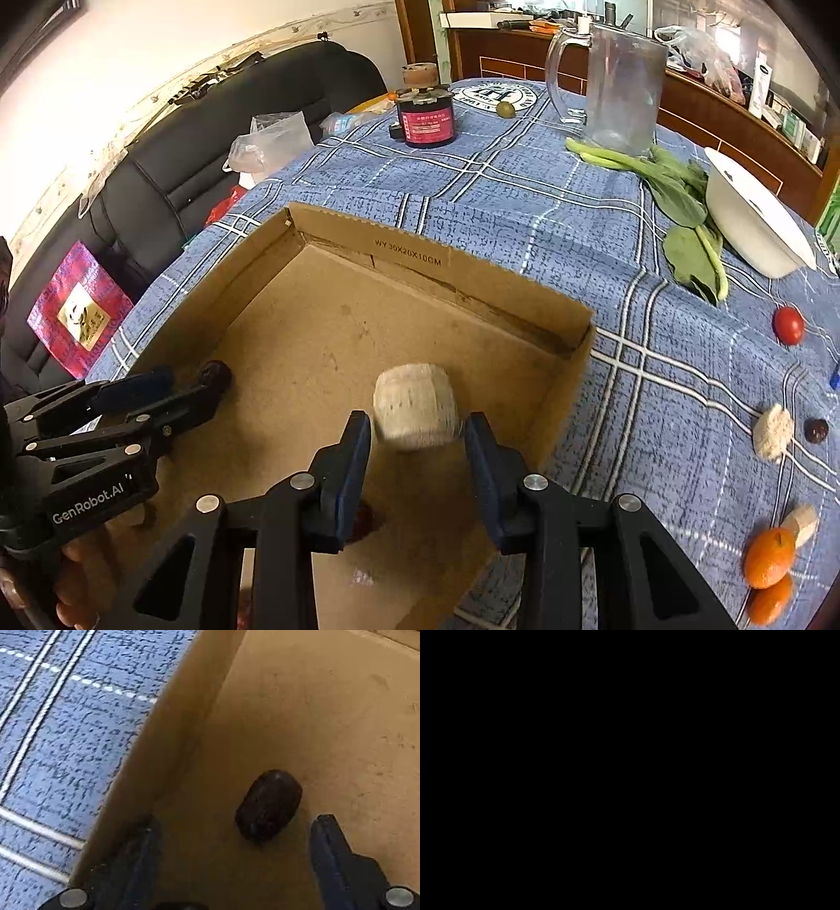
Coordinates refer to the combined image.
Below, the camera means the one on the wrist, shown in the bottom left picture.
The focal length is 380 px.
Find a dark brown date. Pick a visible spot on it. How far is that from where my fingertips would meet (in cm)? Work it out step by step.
Where the fingertips would meet: at (236, 823), depth ≈ 13.1 cm
Dark brown date: at (268, 804), depth ≈ 12.8 cm
Ahead = object depth − fingertip depth = 12.8 − 13.1 = -0.3 cm
Right of the fingertips ≈ 1.1 cm
Down from the fingertips ≈ -0.7 cm
Straight-line distance = √(ahead² + right² + down²) = √((-0.3)² + 1.1² + (-0.7)²) = 1.3 cm
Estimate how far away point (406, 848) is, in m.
0.140
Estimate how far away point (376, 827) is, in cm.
14.3
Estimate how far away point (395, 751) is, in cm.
16.2
